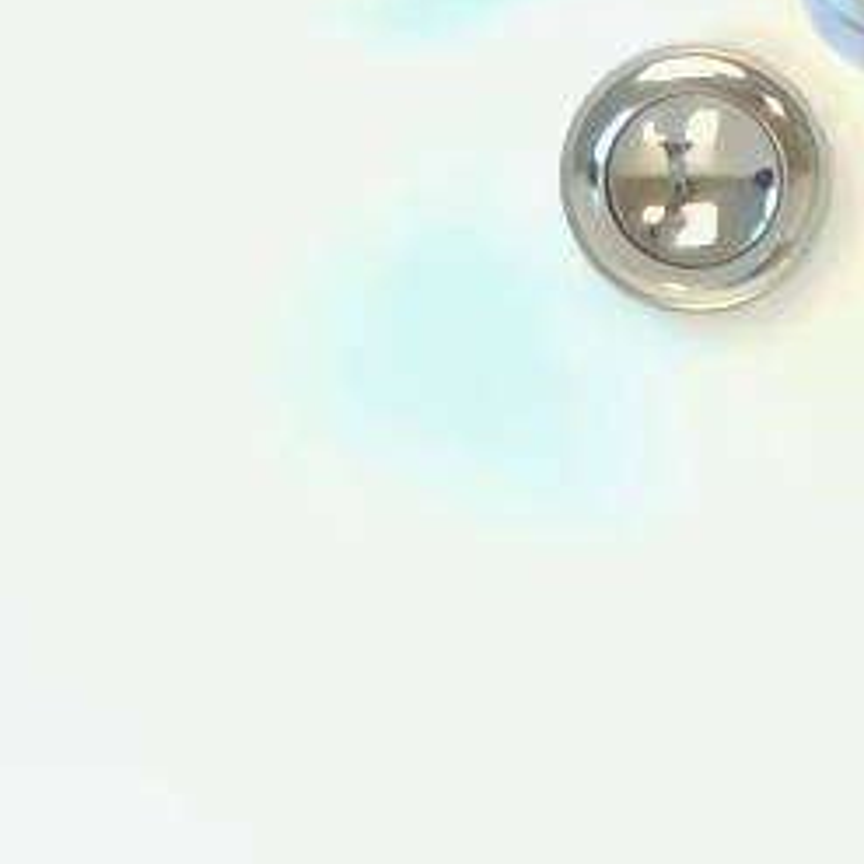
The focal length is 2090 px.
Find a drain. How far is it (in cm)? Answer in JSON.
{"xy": [697, 180], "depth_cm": 48.9}
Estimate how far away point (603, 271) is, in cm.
49.4
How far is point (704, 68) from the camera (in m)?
0.496
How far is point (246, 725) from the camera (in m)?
0.489
